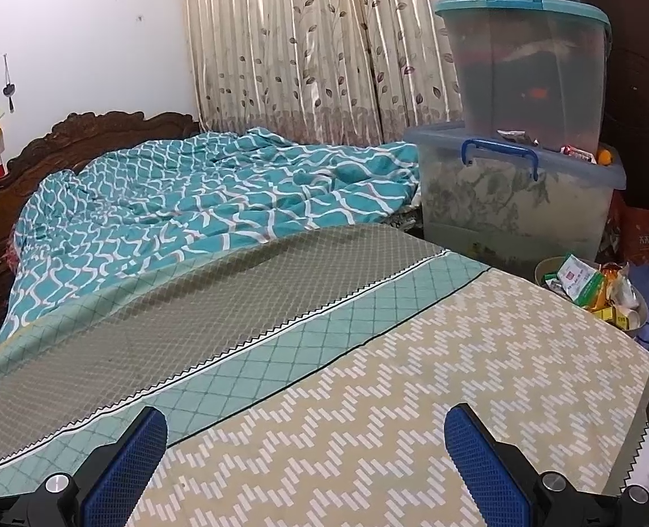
What depth would a depth sensor at the camera report for the spot at pixel 49,382? Report lengths in cm. Leave out the unit.
33.6
What depth would a depth sensor at the camera report for the spot at pixel 173,489? Report lengths in cm. Leave out the unit.
21.0
What depth would a depth sensor at the camera report for the spot at pixel 430,116? Report lengths in cm. Leave out the unit.
128.7
What depth would a depth sensor at the camera report for the spot at pixel 406,390? Report lengths in cm. Leave out the unit.
28.9
What depth would a depth sensor at the camera report for the spot at pixel 351,154? Report lengths in cm. Leave out the unit.
106.3
What depth would a depth sensor at the camera report for the spot at pixel 441,466? Report lengths in cm. Leave out the unit.
21.6
For this image, determine the depth of the spot at pixel 373,250. Report lengths in cm. Leave out the unit.
58.1
How long would a straight line from the spot at pixel 406,390 to the spot at pixel 441,466 be? Report lengths in cm. Leave out the unit.
8.3
